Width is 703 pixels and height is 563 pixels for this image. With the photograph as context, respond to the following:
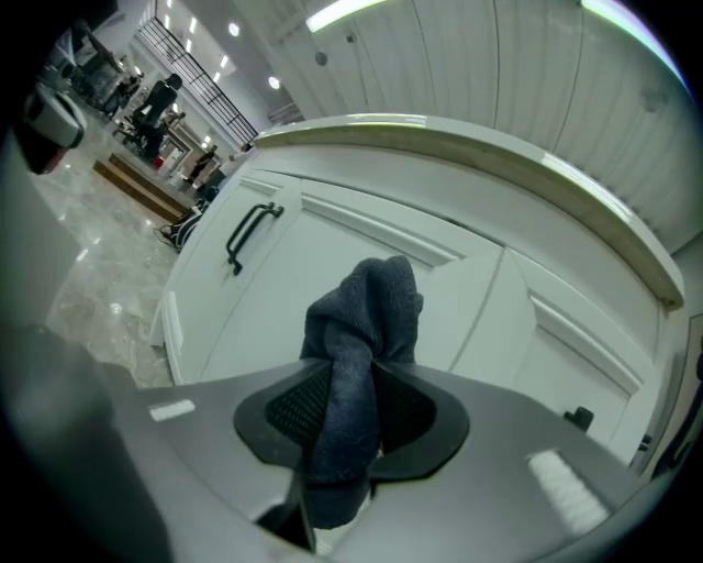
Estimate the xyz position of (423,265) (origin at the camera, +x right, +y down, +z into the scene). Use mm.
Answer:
(59, -10, 140)

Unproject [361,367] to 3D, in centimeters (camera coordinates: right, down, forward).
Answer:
(0.4, 5.7, 9.6)

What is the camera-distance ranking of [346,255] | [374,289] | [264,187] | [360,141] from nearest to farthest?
[374,289] < [346,255] < [360,141] < [264,187]

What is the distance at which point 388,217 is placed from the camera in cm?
16.5

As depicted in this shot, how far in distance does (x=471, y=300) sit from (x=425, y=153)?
7.58 inches

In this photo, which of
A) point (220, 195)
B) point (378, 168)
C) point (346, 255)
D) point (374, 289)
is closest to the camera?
point (374, 289)

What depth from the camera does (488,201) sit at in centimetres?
13.5

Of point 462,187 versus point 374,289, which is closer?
point 374,289

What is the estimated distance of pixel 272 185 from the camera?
0.269 meters

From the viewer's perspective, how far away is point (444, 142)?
0.151m

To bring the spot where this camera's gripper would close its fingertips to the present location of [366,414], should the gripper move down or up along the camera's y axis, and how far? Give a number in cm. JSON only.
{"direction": "down", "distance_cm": 3.8}

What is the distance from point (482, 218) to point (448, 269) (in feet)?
0.222

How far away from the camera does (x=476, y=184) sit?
0.476ft

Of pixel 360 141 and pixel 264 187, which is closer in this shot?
pixel 360 141

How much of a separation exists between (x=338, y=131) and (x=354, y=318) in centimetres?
29.7

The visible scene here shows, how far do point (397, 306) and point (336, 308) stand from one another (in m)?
0.038

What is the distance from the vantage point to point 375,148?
21.2cm

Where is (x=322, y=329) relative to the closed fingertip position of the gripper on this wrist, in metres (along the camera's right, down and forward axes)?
(-0.016, -0.018, 0.000)

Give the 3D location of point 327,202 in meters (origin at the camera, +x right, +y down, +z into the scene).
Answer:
(-0.036, -0.096, 0.201)

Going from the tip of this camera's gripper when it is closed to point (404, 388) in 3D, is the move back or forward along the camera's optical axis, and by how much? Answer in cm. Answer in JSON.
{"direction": "back", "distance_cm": 3.5}

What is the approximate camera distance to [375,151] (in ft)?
0.690

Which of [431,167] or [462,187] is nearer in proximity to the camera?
[462,187]

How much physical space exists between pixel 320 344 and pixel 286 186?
266mm

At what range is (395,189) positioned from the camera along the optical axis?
0.175 m

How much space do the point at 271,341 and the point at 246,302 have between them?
0.232 feet

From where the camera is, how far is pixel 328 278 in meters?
0.166

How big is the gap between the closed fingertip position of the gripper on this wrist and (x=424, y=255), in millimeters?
106
